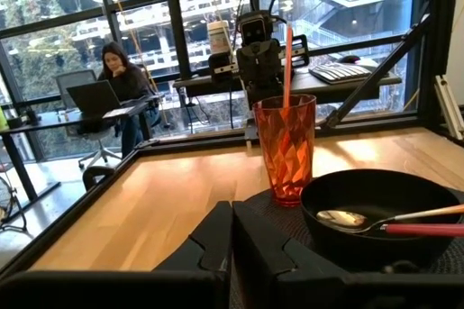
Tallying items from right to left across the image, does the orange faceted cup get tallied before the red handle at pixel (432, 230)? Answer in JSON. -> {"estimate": "no"}
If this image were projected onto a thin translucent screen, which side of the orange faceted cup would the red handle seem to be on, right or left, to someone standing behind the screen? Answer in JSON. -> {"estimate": "left"}
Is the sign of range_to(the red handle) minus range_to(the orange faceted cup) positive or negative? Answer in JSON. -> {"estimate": "negative"}
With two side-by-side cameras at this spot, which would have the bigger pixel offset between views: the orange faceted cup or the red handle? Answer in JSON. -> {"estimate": "the red handle"}
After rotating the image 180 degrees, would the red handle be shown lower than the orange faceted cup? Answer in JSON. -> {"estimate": "no"}
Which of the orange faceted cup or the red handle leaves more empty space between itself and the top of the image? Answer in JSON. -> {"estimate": "the red handle"}
